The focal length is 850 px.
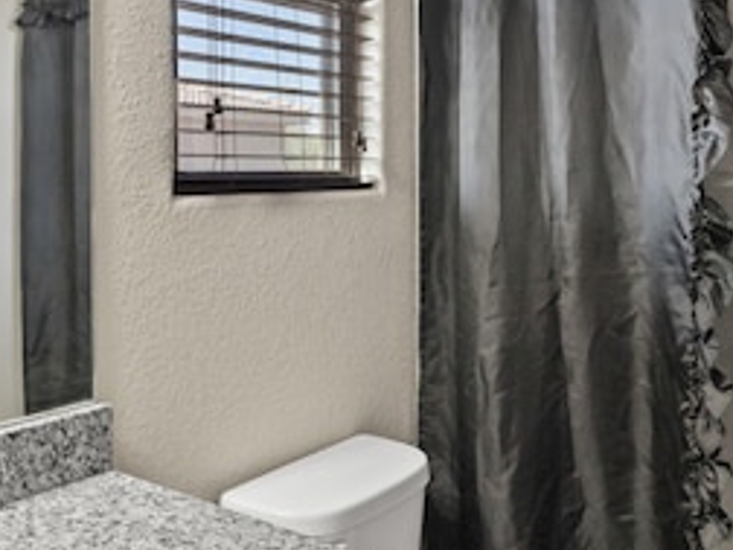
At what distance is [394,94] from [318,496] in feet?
3.00

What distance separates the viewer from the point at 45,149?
4.01 feet

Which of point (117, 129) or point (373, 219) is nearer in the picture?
point (117, 129)

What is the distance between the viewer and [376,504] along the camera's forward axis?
5.16 feet

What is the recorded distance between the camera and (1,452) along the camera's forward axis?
1.17m

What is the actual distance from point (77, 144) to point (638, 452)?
1.20 metres

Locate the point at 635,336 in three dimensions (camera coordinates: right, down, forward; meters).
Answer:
(0.53, 0.12, 1.70)

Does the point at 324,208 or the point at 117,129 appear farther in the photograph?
the point at 324,208

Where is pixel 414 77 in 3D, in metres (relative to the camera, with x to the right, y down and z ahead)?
(0.11, -0.47, 1.98)

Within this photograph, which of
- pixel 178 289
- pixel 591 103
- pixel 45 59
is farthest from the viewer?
pixel 591 103

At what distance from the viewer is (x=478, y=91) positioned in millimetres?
1853

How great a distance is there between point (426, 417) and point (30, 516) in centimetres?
106

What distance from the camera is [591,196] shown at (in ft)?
5.71

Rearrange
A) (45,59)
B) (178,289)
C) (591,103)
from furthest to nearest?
(591,103) → (178,289) → (45,59)

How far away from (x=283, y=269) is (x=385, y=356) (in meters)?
0.40

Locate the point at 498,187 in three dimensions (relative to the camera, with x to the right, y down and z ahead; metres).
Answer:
(0.29, -0.19, 1.85)

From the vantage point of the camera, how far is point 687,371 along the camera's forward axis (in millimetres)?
1614

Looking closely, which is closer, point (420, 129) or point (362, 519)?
point (362, 519)

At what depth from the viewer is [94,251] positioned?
1.31 meters

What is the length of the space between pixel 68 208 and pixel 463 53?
0.98 meters

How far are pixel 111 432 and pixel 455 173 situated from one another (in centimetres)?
98

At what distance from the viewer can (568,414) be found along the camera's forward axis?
1807mm

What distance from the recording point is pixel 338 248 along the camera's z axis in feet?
5.85
